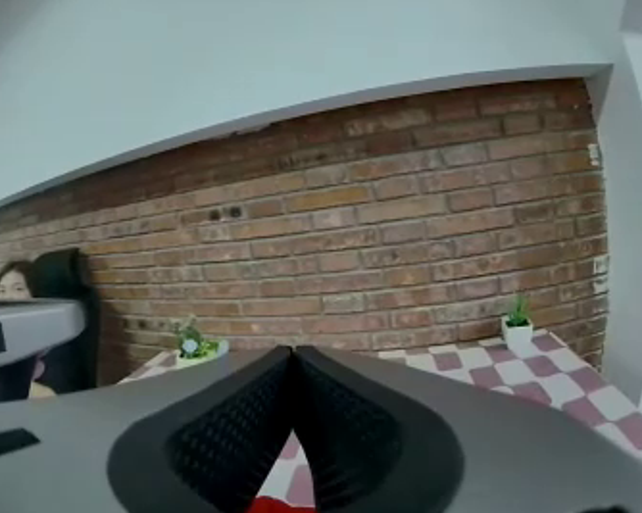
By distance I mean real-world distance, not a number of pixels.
How far off is the spot at (145, 83) from the spot at (233, 329)? No need to be exact. -> ~31 inches
distance from camera to the spot at (200, 198)? No need to be exact. -> ~33 inches
Is it more than 10 inches from the camera to the spot at (425, 258)? -> yes
What's the camera depth reading for the spot at (145, 83)? No need to be exact. -> ~25 inches
